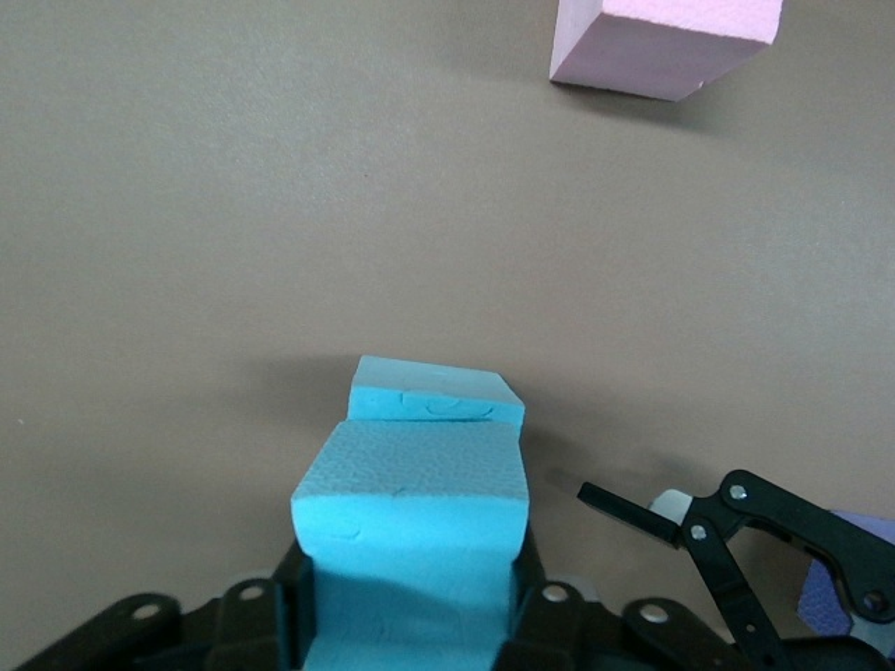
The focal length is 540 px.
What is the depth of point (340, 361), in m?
0.241
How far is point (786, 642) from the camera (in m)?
0.164
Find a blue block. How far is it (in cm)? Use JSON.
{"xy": [389, 387], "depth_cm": 18.7}
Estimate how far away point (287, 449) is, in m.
0.245
